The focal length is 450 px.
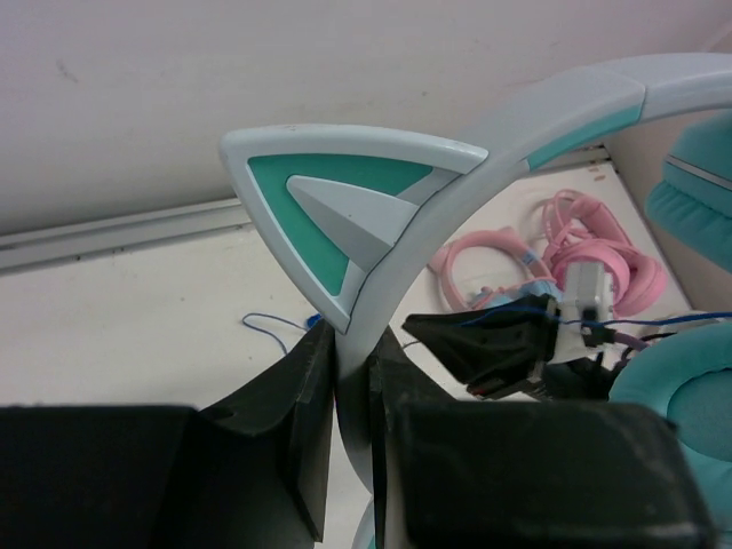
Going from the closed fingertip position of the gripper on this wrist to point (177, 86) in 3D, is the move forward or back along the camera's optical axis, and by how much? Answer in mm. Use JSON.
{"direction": "forward", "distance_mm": 292}

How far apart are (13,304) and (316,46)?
435 millimetres

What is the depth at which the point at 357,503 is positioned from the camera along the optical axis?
515 millimetres

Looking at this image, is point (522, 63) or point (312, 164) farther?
point (522, 63)

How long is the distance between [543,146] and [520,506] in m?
0.078

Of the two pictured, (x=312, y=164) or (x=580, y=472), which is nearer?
(x=580, y=472)

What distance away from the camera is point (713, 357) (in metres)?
0.163

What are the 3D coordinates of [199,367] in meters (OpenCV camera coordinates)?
(-0.198, 0.102, 0.521)

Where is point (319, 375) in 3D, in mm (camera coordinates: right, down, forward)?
(-11, 21, 101)

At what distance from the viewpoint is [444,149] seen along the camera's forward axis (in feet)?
0.301

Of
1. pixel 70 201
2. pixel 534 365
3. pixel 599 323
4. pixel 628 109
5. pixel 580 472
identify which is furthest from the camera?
pixel 70 201

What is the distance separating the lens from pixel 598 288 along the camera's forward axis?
12.28 inches

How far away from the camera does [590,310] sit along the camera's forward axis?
0.311 meters

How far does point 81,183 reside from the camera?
0.514m

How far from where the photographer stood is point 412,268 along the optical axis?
0.104 m

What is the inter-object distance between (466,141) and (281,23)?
39.6cm

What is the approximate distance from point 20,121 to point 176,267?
21.2cm

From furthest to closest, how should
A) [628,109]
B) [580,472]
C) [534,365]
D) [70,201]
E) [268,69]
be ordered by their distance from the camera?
[70,201] → [268,69] → [534,365] → [628,109] → [580,472]

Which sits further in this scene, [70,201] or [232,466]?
[70,201]

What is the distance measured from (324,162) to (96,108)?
445mm

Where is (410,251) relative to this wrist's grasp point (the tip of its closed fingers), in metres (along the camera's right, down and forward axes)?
(0.015, -0.023, -0.048)

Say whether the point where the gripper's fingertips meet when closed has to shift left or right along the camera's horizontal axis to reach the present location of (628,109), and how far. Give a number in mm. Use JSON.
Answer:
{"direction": "right", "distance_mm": 55}

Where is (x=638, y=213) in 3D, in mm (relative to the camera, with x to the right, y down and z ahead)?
(509, -127, 836)

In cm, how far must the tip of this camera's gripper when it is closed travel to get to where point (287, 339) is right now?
42.6

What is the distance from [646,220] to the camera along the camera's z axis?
33.60 inches

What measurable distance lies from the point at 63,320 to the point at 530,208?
2.249 ft

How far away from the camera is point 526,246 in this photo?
26.56 inches
